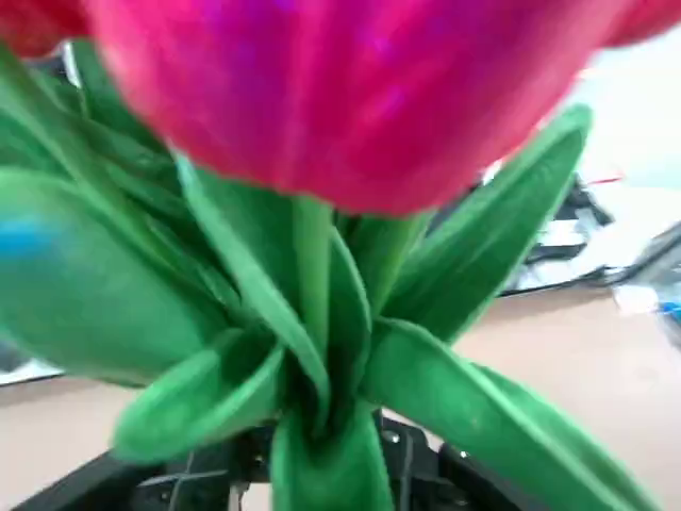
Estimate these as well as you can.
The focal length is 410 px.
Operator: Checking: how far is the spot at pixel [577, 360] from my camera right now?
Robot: 67.6 cm.
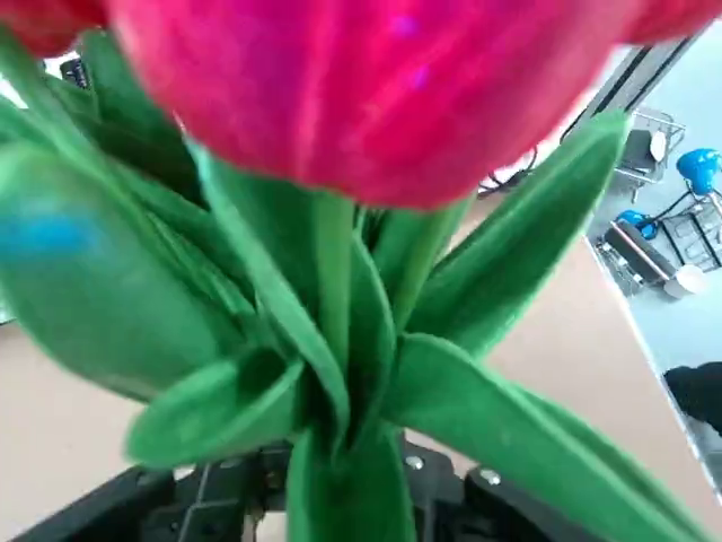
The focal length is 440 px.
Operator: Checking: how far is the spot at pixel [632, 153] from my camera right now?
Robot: 175.6 cm.
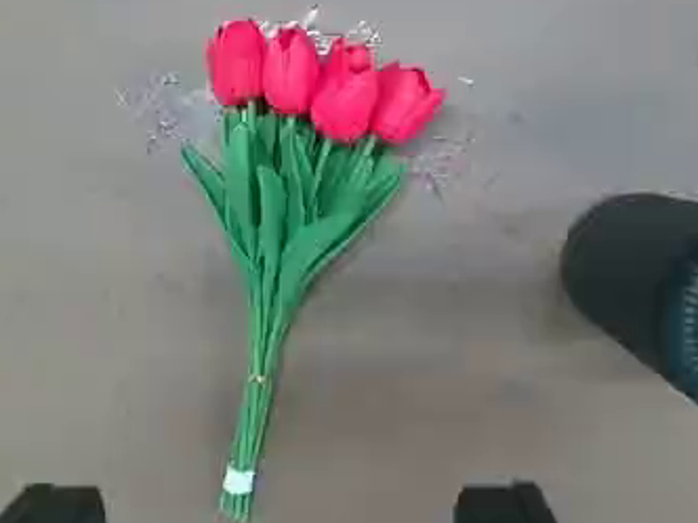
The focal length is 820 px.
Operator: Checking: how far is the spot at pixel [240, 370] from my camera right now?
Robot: 56.3 cm.
